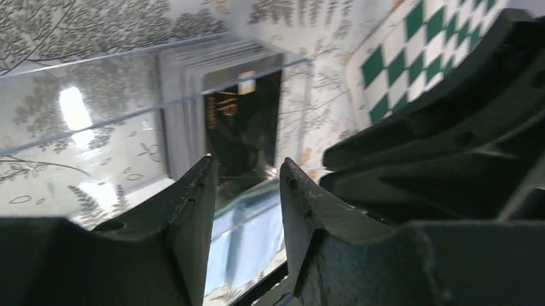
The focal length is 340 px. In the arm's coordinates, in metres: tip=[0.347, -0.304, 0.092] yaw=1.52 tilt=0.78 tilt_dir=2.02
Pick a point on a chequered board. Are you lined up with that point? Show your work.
Chequered board: at (434, 29)
Where the gripper would land if lowered vertically: (197, 127)
Error right in the image ≈ 0.347 m
Error up in the image ≈ -0.016 m, ignoring height (the point only appears above the landing spot because of the viewpoint)
Image right, in the arm's axes = (cos(yaw), sin(yaw)) = (cos(1.52), sin(1.52)) = (0.051, 0.999)
Image up, in the arm's axes = (-sin(yaw), cos(yaw)) = (-0.999, 0.051)
Move = error right · image right + error up · image up = 0.347 · (0.051, 0.999) + (-0.016) · (-0.999, 0.051) = (0.034, 0.346) m
Target = tip + move = (0.347, -0.304) + (0.034, 0.346) = (0.381, 0.042) m
Length of the move = √(0.034² + 0.346²) = 0.348 m
Lined up (within 0.02 m)? 0.348 ≥ 0.02, so no
